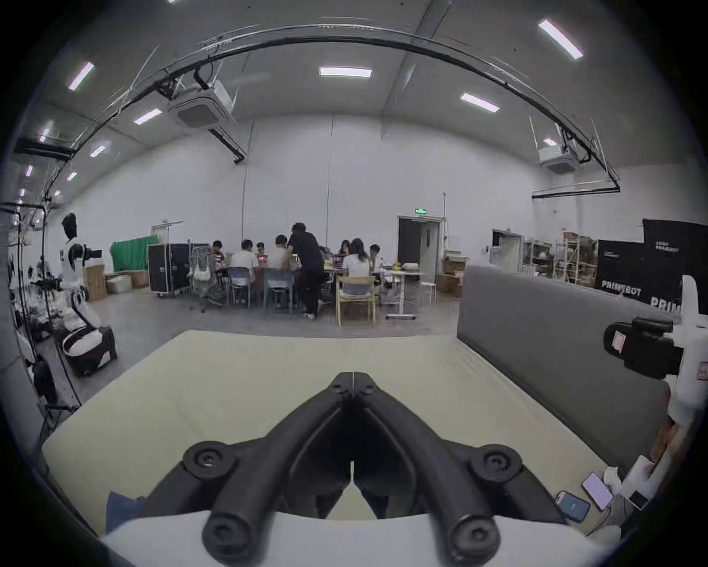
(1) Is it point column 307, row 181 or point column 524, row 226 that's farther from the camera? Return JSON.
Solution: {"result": "point column 524, row 226"}
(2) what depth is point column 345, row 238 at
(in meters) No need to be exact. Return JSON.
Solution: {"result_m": 5.9}
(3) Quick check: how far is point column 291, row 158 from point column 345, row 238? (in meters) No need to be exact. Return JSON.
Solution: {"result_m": 2.9}
